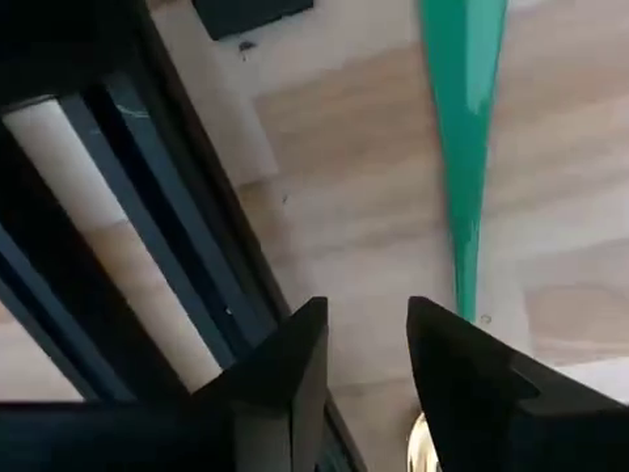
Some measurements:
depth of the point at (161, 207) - 11 cm
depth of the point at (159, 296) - 14 cm
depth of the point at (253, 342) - 13 cm
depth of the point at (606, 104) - 10 cm
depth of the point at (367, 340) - 14 cm
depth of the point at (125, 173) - 10 cm
